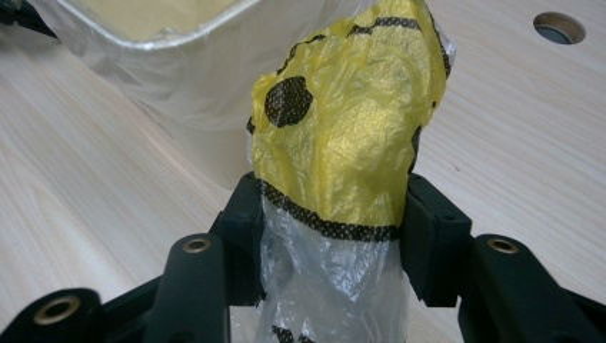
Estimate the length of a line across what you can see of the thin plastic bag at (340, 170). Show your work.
Actual span ≈ 4.3 cm
Opposite edges: (252, 156), (407, 182)
Span in pixels = √((407 - 252)² + (182 - 156)²) = 157 px
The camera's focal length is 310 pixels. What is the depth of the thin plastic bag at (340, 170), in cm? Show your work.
Depth = focal length · actual span / span in pixels = 310 · 4.3 / 157 = 8.5 cm
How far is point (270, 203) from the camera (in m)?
0.08
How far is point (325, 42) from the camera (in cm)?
8.5
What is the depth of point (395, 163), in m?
0.08
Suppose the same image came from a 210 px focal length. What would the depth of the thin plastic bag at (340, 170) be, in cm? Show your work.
Depth = focal length · actual span / span in pixels = 210 · 4.3 / 157 = 5.8 cm
